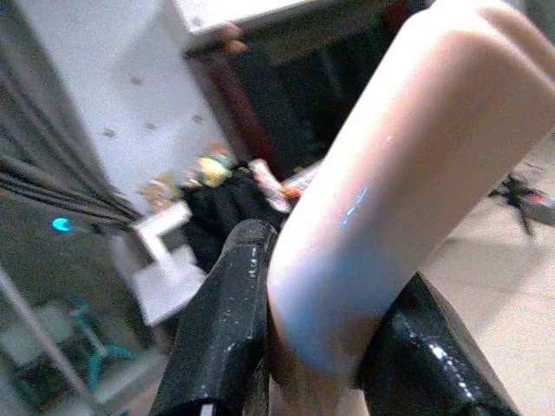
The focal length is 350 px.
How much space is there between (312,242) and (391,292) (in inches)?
0.63

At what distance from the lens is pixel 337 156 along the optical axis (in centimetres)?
6.1

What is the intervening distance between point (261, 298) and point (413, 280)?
2.9 centimetres

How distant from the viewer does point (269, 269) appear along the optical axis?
0.069 m

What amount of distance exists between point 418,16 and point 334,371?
0.066 meters

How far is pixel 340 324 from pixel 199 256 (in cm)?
93.3

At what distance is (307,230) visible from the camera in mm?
61

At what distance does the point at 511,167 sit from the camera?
0.062 m

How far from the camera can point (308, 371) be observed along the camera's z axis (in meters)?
0.066

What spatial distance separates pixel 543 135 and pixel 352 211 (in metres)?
0.037

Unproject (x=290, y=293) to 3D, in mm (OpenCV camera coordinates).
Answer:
(2, 16, 62)

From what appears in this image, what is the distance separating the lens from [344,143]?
0.061 m

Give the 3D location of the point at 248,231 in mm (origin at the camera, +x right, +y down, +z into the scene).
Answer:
(-7, 7, 82)

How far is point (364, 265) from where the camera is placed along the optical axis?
0.190 ft

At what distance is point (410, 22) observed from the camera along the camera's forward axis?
0.202 feet

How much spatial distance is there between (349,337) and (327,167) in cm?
3.1

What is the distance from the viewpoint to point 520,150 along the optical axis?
0.061 meters

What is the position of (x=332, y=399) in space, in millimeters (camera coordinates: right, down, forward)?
(11, 40, 70)
